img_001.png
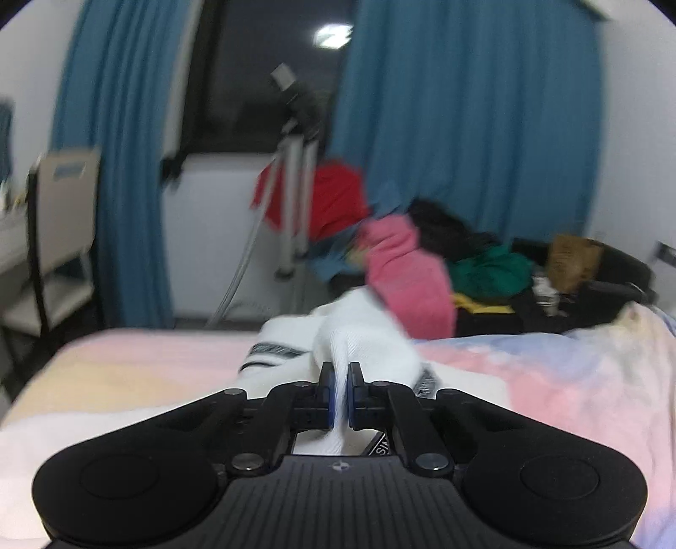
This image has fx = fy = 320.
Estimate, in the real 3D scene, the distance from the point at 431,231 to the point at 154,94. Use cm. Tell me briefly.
Straight line: 156 cm.
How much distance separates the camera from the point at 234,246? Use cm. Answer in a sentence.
It's about 163 cm away.
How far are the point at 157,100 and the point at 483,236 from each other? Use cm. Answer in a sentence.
They're about 173 cm apart.
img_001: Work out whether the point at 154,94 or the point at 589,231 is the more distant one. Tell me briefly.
The point at 589,231.
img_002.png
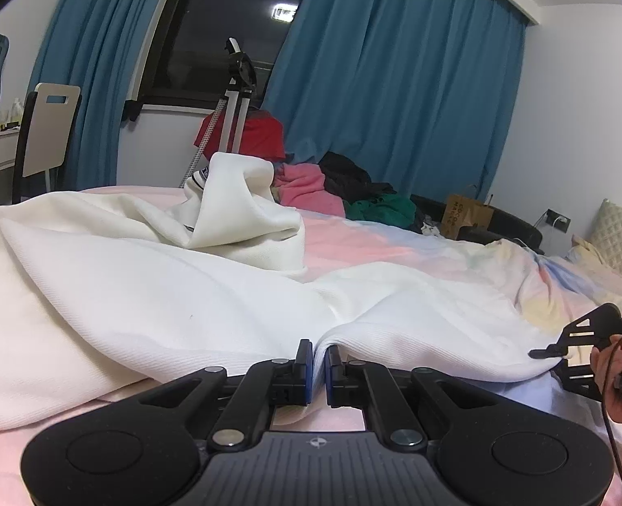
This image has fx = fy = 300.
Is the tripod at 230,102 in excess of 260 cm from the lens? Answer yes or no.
No.
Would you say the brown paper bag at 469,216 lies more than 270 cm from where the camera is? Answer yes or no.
No.
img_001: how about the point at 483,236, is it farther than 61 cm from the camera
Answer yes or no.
Yes.
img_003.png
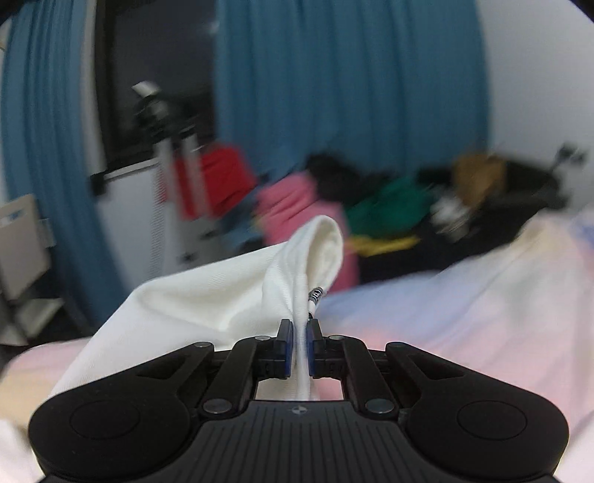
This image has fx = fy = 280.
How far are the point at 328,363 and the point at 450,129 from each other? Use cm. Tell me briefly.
Around 191 cm.
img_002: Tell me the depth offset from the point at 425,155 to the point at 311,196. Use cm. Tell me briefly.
About -54 cm.
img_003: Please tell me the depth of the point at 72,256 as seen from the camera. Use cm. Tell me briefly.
140 cm or so.
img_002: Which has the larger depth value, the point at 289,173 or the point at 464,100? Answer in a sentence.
I think the point at 464,100.
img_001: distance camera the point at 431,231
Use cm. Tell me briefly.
About 125 cm.
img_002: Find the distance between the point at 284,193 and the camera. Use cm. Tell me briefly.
Approximately 144 cm.
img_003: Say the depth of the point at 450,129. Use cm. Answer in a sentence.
The point at 450,129 sits about 148 cm away.
